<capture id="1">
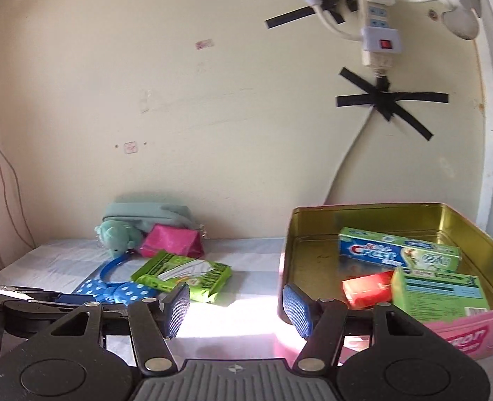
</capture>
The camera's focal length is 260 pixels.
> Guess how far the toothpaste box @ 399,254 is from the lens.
13 inches
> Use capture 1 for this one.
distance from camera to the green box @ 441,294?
8 inches
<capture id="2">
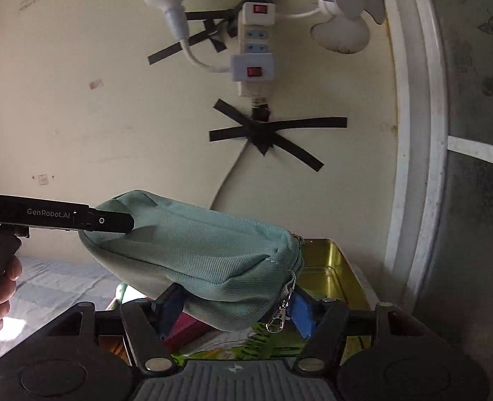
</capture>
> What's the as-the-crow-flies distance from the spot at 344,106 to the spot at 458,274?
13 inches
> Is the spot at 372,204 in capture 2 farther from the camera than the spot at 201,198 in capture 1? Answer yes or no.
No
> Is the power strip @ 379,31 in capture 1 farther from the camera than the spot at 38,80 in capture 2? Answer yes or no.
No
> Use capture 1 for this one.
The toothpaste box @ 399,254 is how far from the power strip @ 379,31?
13 inches
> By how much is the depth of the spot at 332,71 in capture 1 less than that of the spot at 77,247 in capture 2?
4 inches
